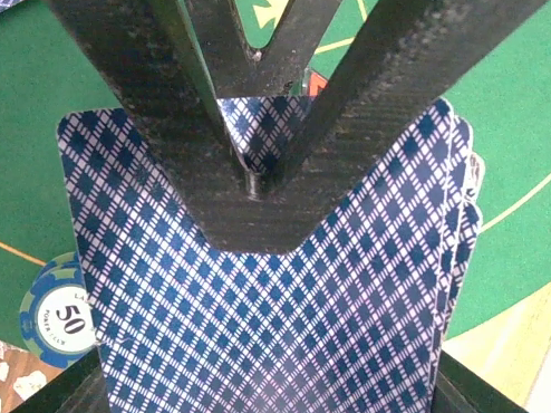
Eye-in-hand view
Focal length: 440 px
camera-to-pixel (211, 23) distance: 102 mm
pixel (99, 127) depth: 60 mm
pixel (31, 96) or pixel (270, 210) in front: pixel (270, 210)
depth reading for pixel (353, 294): 67 mm
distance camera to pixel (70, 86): 175 mm
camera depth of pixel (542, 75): 192 mm
